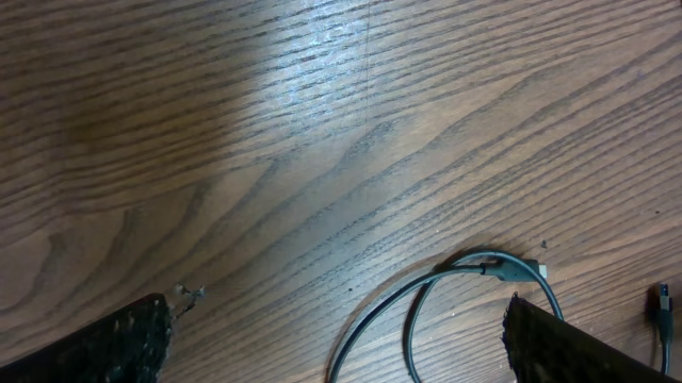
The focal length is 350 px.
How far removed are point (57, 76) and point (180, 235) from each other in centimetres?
7.4

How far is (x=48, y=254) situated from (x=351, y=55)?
150 millimetres

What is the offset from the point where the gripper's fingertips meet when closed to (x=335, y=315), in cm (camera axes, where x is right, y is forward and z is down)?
(-0.3, 9.0, 3.2)

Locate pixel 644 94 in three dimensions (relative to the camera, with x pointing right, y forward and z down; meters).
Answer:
(0.164, 0.186, -0.053)

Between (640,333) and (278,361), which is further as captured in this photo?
(640,333)

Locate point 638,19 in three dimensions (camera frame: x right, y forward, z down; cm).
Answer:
(14.8, 17.1, -8.6)

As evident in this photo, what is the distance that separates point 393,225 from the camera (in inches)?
6.91

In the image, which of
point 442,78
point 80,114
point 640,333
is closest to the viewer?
point 80,114

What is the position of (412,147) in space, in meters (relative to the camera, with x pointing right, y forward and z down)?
(0.034, 0.165, -0.021)

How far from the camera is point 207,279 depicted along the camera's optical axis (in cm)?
16.1

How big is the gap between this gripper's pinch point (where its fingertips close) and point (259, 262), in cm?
8.0

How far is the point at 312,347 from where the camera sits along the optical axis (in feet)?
0.619

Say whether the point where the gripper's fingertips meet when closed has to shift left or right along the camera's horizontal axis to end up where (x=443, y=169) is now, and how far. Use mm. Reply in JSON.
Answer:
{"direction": "right", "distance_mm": 51}

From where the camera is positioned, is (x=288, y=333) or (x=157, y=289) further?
(x=288, y=333)

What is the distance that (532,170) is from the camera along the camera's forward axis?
185 mm

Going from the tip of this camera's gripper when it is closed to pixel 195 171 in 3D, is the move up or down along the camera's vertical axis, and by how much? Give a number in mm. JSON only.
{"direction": "up", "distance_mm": 42}

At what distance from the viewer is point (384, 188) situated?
0.168 meters

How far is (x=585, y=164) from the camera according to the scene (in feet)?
0.631

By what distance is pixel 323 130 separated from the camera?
15.2 centimetres

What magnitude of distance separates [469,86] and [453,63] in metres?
0.014

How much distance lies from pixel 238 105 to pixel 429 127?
0.087 meters

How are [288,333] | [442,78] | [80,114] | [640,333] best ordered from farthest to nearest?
[640,333]
[288,333]
[442,78]
[80,114]

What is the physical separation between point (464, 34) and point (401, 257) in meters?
0.112

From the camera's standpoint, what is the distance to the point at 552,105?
0.575ft

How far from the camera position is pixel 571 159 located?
0.619ft

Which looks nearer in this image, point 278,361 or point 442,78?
point 442,78

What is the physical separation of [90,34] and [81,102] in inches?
0.97
